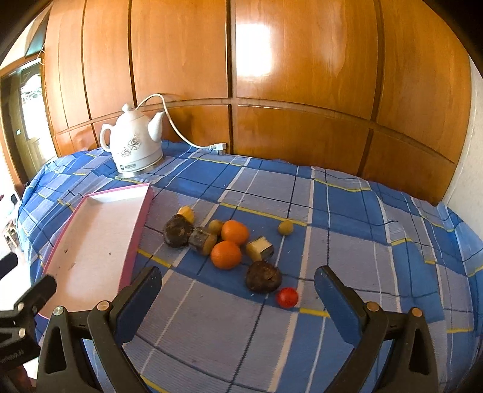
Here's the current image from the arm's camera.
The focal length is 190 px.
**Question:** I'm about to grab the dark wrinkled fruit at (x=264, y=277). How wide is it?
**Answer:** 4.4 cm.

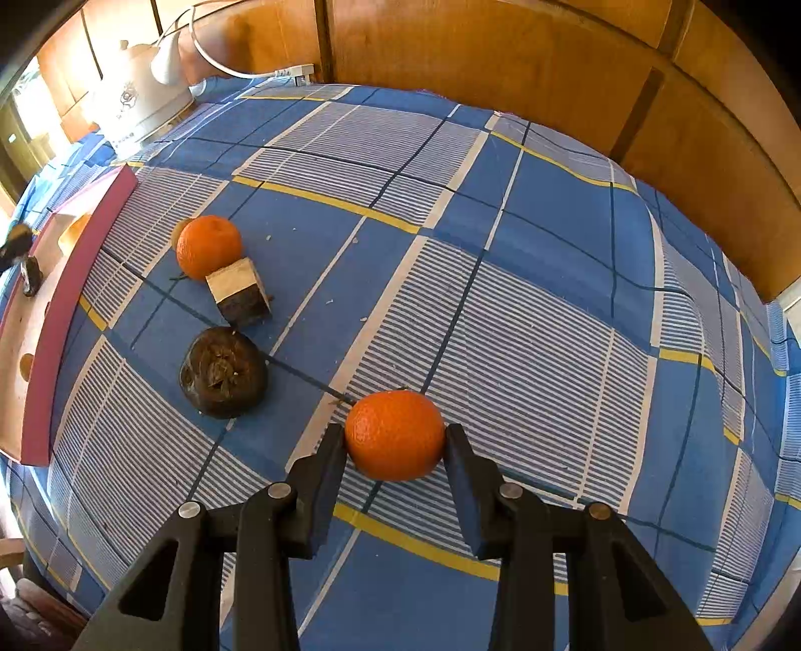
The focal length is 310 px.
**Question:** I'm about to grab the orange at (x=393, y=430). How wide is it?
**Answer:** 3.5 cm.

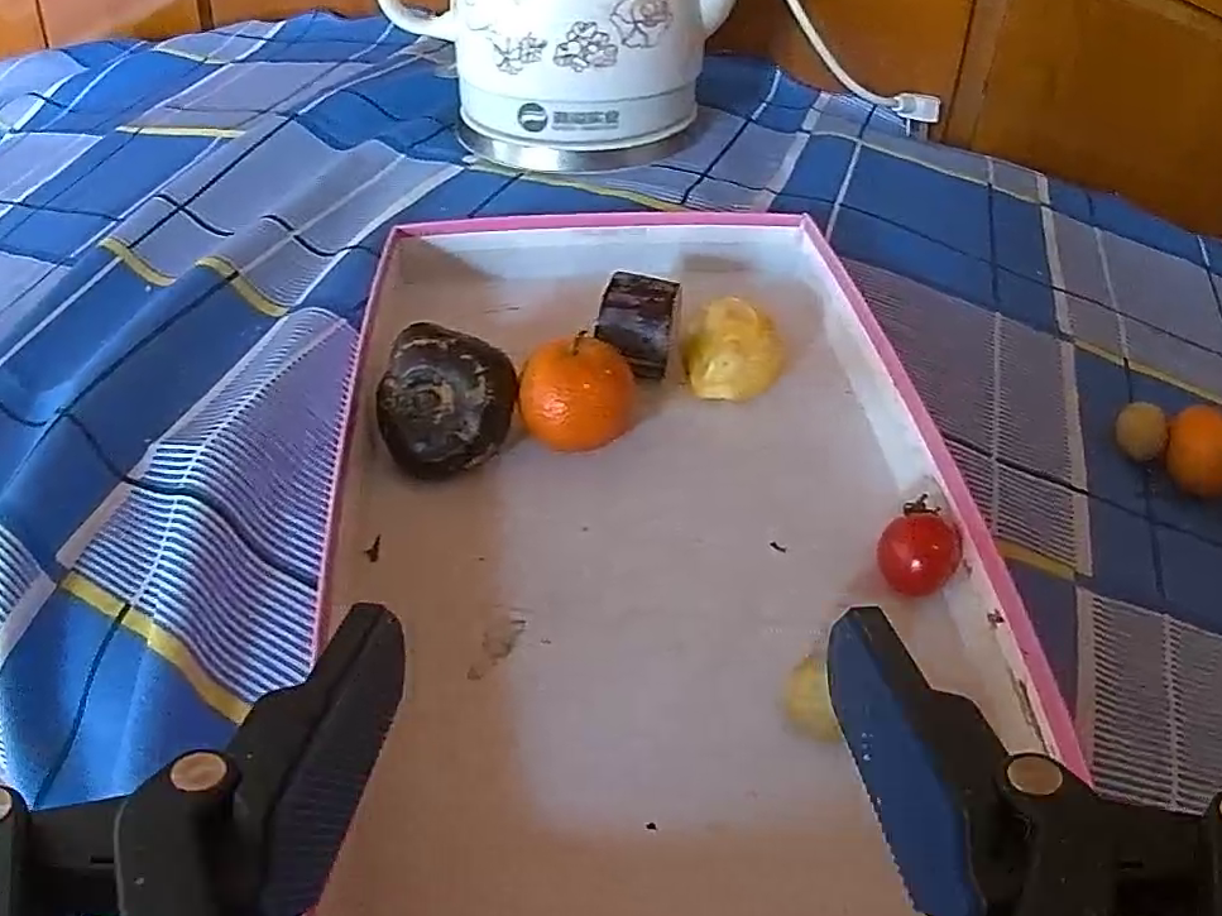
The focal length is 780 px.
**Question:** I'm about to grab the dark lumpy fruit at (x=446, y=392). How wide is it?
**Answer:** 4.7 cm.

